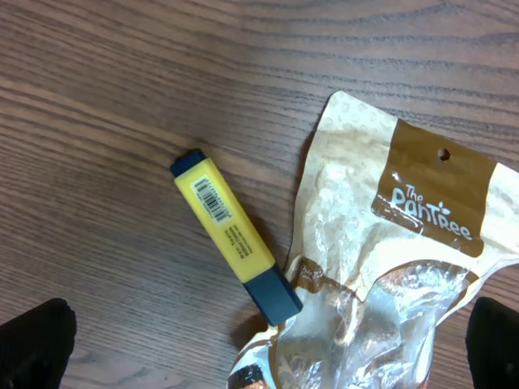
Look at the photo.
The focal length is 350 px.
Tell me how wide the yellow highlighter at (199, 179) is.

Close to 2.4 centimetres.

How far off is the snack pouch at (420, 216) from the yellow highlighter at (199, 179)?

Somewhere around 12.7 centimetres.

Looking at this picture, how long is the yellow highlighter at (199, 179)?

About 11.6 centimetres.

How far away from the viewer does the snack pouch at (420, 216) sit?

I'd estimate 19.6 centimetres.

